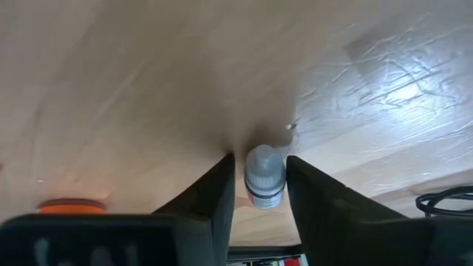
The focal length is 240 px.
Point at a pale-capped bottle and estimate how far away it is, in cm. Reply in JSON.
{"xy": [264, 176], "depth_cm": 9.5}
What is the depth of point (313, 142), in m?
0.103
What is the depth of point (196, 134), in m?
0.086
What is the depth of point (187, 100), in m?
0.070
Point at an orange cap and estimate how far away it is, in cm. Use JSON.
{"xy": [70, 205], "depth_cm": 12.6}
